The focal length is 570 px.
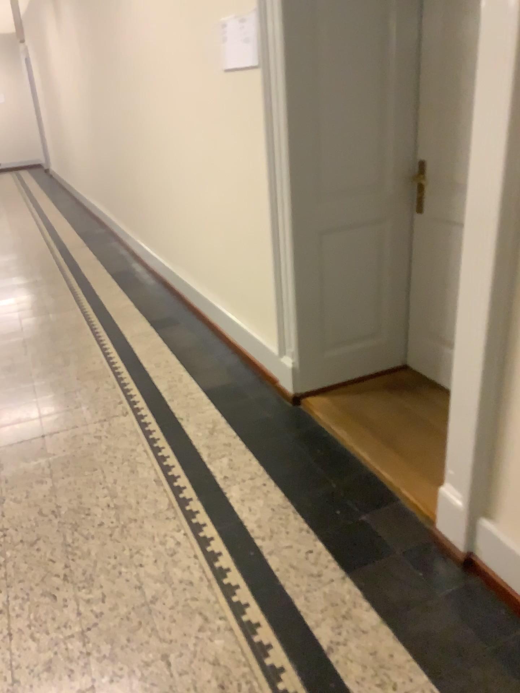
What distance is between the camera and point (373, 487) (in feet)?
7.21

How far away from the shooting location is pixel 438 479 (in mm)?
2150

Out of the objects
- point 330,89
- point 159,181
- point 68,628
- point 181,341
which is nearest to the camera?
point 68,628

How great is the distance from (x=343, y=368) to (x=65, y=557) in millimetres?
1513

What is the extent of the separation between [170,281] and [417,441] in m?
3.02

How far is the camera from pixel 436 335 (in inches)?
109

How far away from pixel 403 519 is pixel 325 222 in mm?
1258

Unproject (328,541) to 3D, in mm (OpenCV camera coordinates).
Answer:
(235, 692, 1952)

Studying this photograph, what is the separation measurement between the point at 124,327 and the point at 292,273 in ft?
5.66

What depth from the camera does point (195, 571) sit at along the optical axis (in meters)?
1.87

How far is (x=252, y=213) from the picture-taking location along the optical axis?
9.62 feet

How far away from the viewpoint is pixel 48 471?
243cm

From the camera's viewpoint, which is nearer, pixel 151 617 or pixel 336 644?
pixel 336 644

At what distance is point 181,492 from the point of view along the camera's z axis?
2.25 meters

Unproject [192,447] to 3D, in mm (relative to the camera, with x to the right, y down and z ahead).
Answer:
(-294, 476, 2527)

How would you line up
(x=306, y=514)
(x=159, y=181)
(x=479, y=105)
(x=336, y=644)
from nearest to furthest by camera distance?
(x=479, y=105)
(x=336, y=644)
(x=306, y=514)
(x=159, y=181)

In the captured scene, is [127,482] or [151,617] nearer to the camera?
[151,617]

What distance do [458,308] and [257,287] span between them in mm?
1515

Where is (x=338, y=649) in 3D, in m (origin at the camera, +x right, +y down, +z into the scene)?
(0.22, 0.86, 1.58)

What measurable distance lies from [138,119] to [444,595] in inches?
163

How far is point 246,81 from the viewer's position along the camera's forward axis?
2658 millimetres

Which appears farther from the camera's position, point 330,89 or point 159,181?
point 159,181

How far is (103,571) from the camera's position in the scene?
190cm
